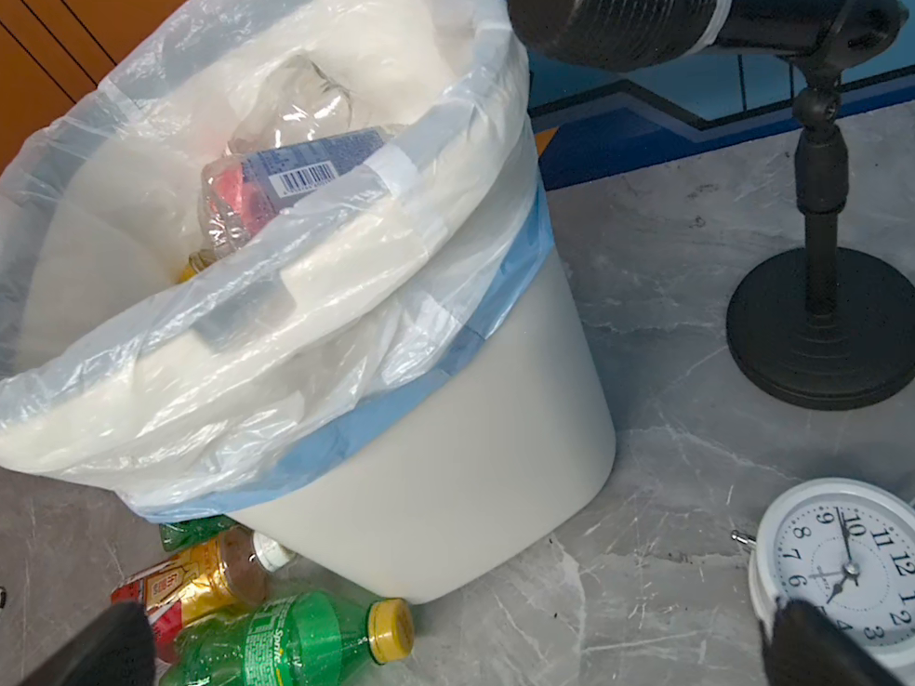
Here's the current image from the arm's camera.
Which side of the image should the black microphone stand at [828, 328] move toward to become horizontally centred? left
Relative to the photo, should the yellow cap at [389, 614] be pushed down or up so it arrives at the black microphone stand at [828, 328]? up
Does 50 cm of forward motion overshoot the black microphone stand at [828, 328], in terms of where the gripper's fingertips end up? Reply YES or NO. YES
